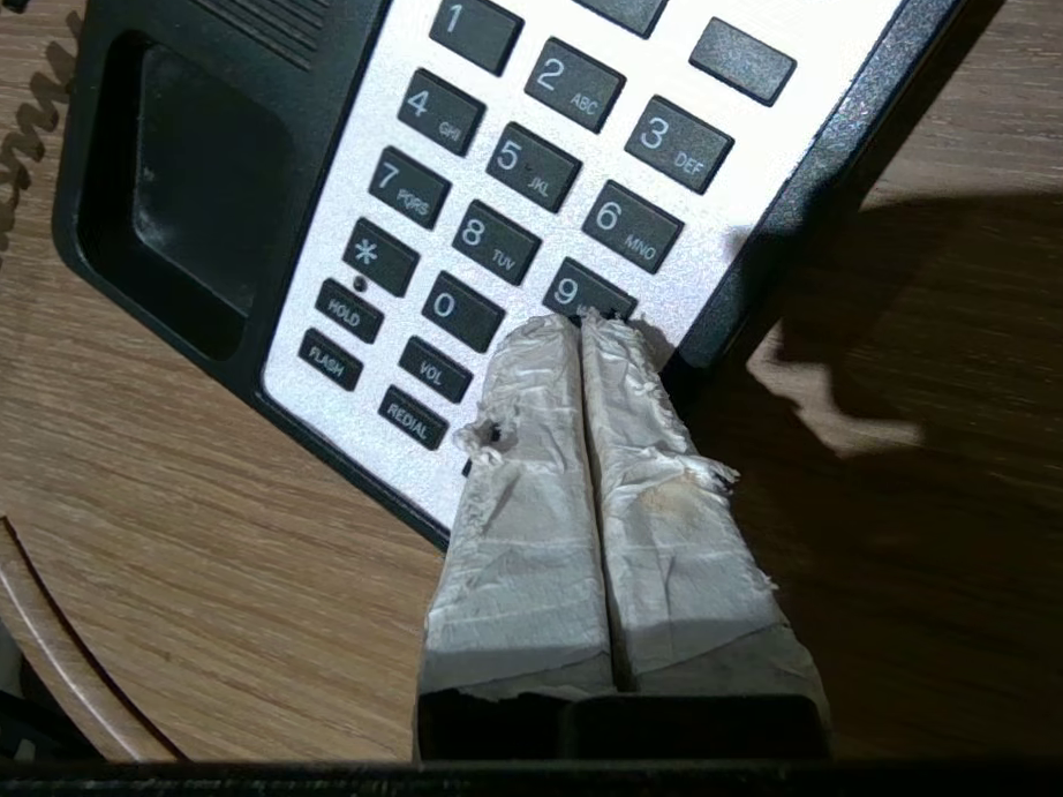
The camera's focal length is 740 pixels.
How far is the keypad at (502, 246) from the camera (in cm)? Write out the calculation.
Real size ≈ 1.4 cm
Edge pixels: (463, 222), (530, 264)
Size in pixels = √((530 − 463)² + (264 − 222)²) = 79 px
Depth = focal length × real size / size in pixels = 740 × 1.4 / 79 = 13.1 cm
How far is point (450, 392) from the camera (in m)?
0.139
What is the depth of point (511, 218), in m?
0.126
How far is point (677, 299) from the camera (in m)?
0.119
